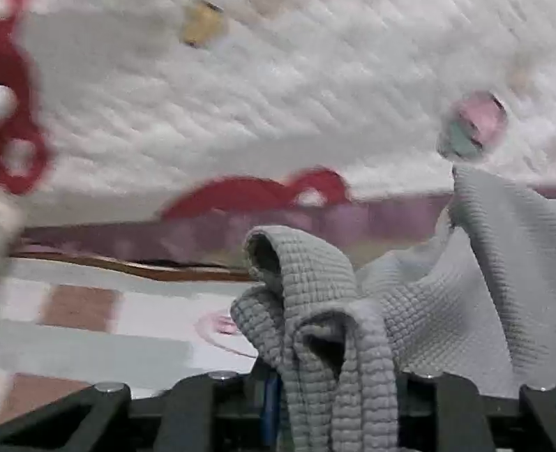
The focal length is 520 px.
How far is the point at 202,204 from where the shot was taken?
0.52m

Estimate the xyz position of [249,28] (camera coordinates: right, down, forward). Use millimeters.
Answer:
(-29, -183, 460)

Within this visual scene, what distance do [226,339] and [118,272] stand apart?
144 millimetres

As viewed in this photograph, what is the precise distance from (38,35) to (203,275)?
29.8 centimetres

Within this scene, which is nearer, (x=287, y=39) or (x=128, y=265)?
(x=287, y=39)

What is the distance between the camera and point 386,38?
468mm

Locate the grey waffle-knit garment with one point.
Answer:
[494,298]

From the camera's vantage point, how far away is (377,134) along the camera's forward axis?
0.51m

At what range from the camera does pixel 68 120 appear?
0.48m

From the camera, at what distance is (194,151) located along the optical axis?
498 millimetres

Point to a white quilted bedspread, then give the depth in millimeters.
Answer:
(316, 27), 462 millimeters

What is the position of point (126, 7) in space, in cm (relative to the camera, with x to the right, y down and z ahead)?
(-14.3, -20.1, 43.9)

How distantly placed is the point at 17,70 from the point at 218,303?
0.31m

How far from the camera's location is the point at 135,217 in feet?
1.73

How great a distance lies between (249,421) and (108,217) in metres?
0.46

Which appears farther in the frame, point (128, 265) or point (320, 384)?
point (128, 265)

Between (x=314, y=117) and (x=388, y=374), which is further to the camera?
(x=314, y=117)

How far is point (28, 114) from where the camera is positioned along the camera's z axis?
18.76 inches

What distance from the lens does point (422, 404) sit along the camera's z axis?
10.2 centimetres
